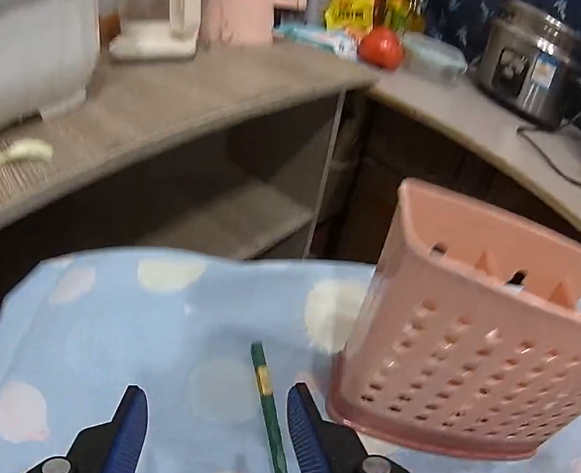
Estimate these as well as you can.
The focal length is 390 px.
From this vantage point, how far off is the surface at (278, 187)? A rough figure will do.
905 millimetres.

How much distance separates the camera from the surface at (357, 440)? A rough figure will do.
86 millimetres.

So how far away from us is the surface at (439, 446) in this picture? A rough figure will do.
223 millimetres.

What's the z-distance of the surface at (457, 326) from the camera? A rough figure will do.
161 millimetres.

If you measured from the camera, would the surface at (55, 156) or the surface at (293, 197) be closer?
The surface at (55, 156).

